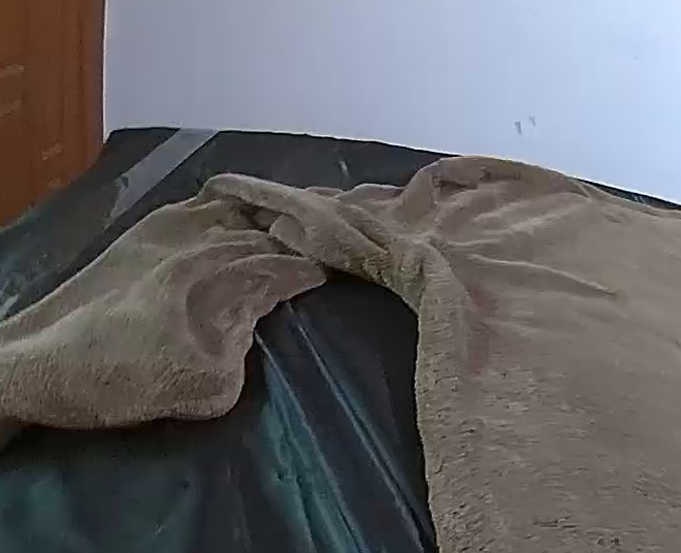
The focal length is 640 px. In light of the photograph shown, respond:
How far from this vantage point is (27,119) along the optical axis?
152.3 cm

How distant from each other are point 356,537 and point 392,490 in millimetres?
28

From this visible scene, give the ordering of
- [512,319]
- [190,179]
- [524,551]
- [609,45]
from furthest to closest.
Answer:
[609,45] > [190,179] > [512,319] > [524,551]

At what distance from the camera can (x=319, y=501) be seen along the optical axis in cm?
22.4

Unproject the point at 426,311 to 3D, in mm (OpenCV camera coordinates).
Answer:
(43, 17, 321)

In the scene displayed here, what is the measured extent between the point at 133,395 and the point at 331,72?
5.494ft

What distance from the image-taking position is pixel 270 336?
319mm

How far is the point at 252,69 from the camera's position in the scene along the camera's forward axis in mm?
1823

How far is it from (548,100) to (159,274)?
1.636 m

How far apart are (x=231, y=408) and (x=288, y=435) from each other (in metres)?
0.028

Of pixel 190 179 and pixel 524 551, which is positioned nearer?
pixel 524 551

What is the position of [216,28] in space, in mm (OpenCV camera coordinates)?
(-373, -757, 1798)

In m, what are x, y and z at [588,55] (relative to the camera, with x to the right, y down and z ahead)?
(0.654, -0.658, 1.638)

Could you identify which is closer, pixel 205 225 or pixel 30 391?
pixel 30 391

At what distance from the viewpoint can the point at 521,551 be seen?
0.658 feet

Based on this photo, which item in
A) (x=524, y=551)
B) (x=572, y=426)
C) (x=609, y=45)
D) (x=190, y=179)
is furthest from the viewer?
(x=609, y=45)

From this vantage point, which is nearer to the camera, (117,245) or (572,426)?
(572,426)

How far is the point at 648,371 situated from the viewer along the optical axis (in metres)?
0.318

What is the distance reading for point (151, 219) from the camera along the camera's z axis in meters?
0.392

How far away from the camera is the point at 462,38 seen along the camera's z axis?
1.691 metres

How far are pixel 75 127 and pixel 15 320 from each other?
5.484 feet

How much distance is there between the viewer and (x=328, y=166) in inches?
25.09

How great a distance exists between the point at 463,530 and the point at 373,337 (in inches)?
5.28
